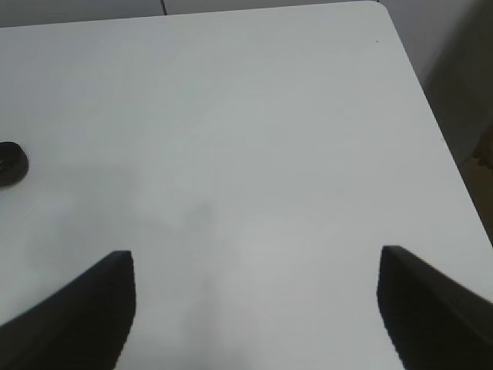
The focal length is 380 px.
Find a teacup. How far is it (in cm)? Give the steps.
Position in the image: (11, 163)
Edge pixels: (14, 142), (14, 184)
Apparent span = 184 − 142 = 42 px
Actual span ≈ 4.5 cm
Distance from the camera = focal length × actual span / apparent span = 380 × 4.5 / 42 = 40.7 cm
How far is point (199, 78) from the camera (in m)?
0.529
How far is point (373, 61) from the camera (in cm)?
55.7
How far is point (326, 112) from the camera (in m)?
0.491
